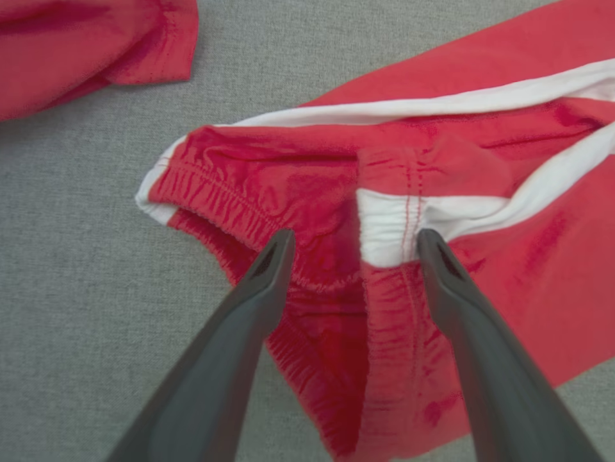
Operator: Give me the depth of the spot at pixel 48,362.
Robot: 6.1 in
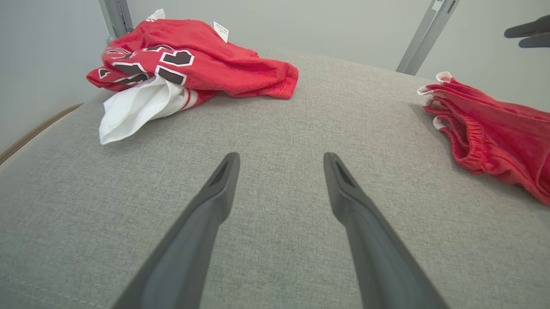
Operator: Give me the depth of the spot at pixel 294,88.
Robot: 11.3 in
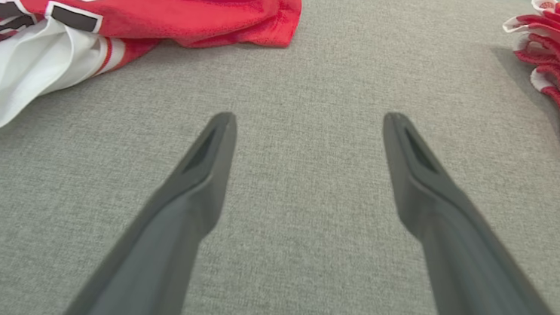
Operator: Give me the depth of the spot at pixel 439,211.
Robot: 2.9 in
